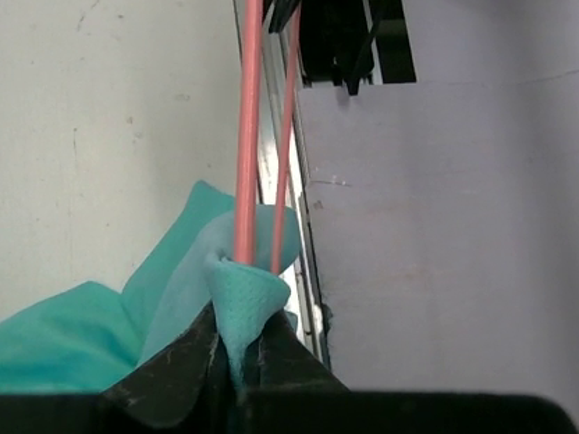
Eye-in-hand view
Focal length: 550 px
Say the depth of the surface at (237, 373). (Unit: cm) Digits only.
9.2
Find out if the surface at (329, 206) is farther than 40 centimetres from the camera
Reply YES or NO.
YES
In this picture, how far from the camera is the surface at (556, 252), in cm? Digits only.
54.0
Of the surface at (507, 199) and the surface at (50, 221), which has the smaller depth?
surface at (50, 221)
Tell me the distance from the viewpoint to the surface at (551, 29). (Unit: cm) Digits only.
59.1
Based on this photo, what's the distance between the surface at (237, 373) and the surface at (510, 11), in cm? Digits only.
59.9
